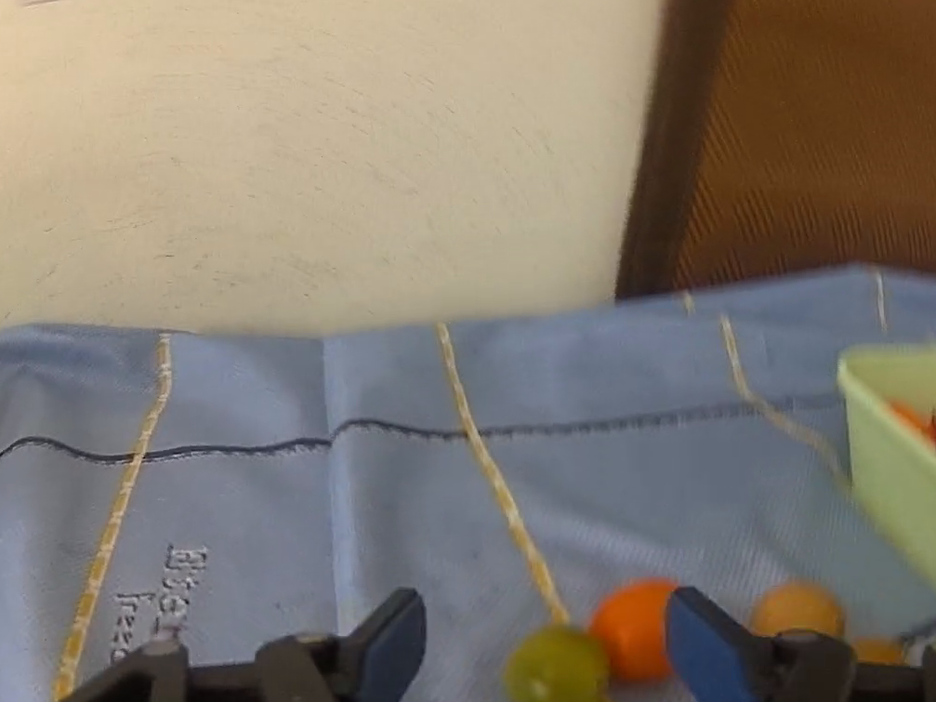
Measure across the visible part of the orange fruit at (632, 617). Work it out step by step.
Actual span ≈ 2.8 cm
Endpoints: (627, 681), (635, 582)
Apparent span = √((635 - 627)² + (681 - 582)²) = 99 px
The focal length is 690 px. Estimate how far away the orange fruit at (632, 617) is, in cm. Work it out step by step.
Distance from the camera = focal length · actual span / apparent span = 690 · 2.8 / 99 = 19.5 cm
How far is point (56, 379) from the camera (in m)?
0.287
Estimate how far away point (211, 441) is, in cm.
27.5
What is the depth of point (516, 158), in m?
0.353
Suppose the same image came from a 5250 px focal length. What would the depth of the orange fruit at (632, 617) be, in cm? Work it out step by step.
Distance from the camera = focal length · actual span / apparent span = 5250 · 2.8 / 99 = 148.5 cm
